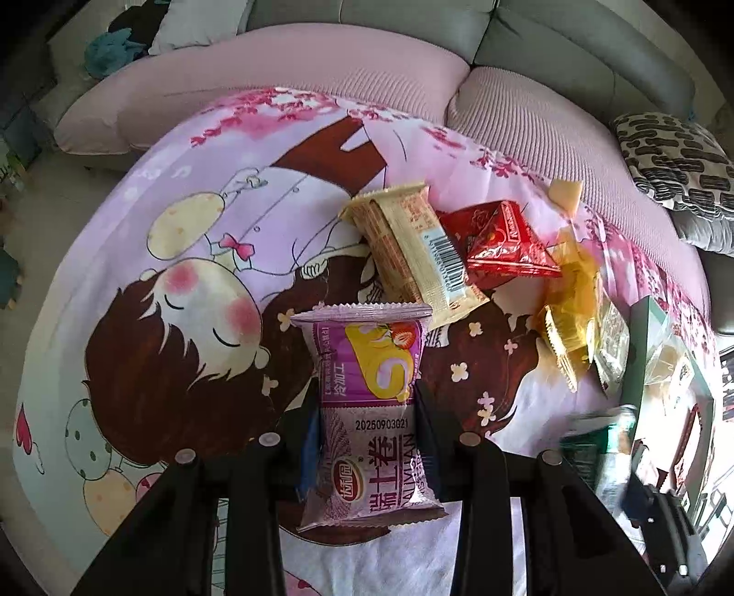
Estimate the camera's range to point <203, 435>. About 0.133 m
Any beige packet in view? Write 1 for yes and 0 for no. 1
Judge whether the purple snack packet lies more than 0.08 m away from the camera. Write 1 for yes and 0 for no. 1
